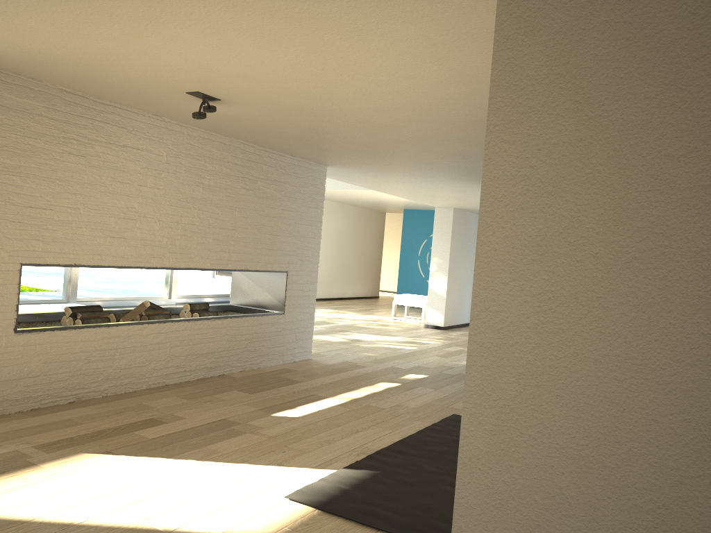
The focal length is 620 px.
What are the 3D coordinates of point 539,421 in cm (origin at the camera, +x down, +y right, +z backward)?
(40, 45, -152)

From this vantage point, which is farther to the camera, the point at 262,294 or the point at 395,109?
the point at 262,294

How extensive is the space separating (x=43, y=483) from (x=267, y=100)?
2.28 metres

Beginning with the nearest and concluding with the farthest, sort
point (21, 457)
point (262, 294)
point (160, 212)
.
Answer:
point (21, 457) → point (160, 212) → point (262, 294)

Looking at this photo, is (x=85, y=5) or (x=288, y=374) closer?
(x=85, y=5)

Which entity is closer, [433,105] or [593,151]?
[593,151]

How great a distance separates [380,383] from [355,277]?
935 centimetres

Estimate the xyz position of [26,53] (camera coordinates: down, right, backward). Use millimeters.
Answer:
(-1015, -1624, -3041)

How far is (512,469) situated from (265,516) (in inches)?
52.5

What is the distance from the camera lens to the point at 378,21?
2250mm

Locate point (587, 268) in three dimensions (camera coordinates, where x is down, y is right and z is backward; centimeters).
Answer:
(2, 56, -148)

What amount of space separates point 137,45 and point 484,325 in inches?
82.6

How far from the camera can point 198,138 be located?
469 cm

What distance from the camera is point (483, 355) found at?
1.60 m

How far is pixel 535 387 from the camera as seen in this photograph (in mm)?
1528

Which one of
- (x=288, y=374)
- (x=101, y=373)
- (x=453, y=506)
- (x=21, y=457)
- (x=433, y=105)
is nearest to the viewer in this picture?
(x=453, y=506)

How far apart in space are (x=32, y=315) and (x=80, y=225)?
0.93 metres

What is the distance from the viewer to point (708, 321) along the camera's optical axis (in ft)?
4.41

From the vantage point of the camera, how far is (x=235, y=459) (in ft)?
10.3

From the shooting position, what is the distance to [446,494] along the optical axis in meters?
2.88

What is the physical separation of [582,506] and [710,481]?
0.93 ft

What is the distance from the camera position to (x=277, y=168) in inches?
218

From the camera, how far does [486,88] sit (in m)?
2.99
